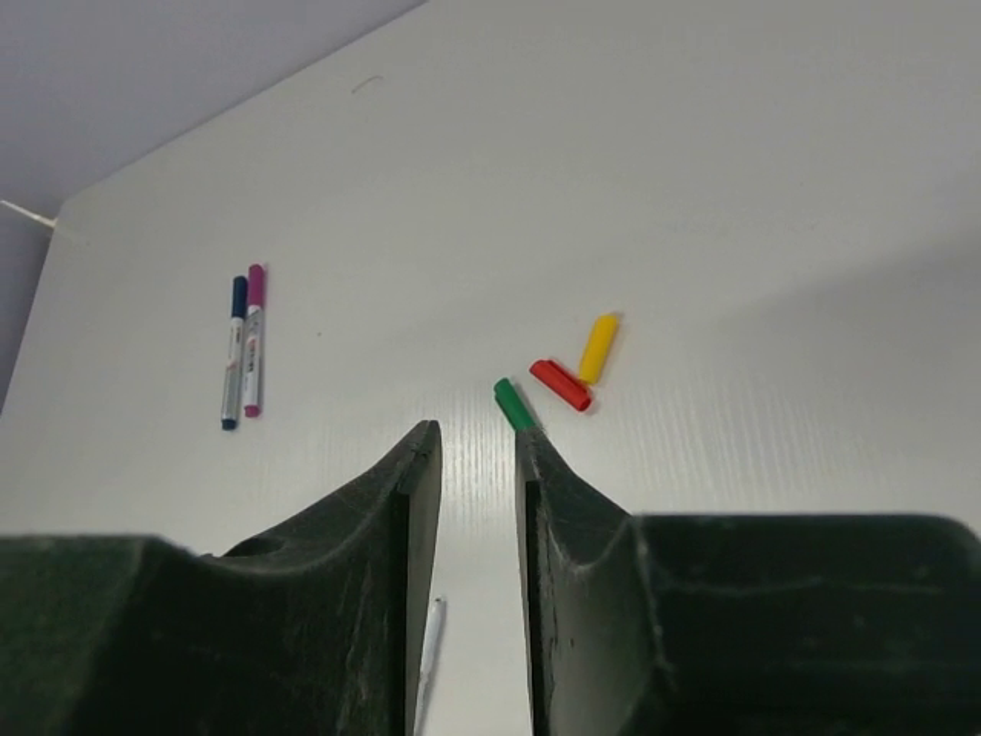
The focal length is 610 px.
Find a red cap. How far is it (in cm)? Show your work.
Location: (560, 385)
Edges: (536, 361), (589, 404)
Size in pixels = sqrt((589 - 536)^2 + (404 - 361)^2) = 68 px
Actual size: about 4.2 cm
Depth = focal length * actual size / size in pixels = 610 * 4.2 / 68 = 37.7 cm
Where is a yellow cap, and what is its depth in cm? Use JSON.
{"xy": [598, 347], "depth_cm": 35.1}
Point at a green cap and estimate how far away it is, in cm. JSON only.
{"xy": [514, 402], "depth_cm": 36.3}
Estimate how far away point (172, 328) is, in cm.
57.3
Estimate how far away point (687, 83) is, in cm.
39.5
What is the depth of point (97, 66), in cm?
60.9
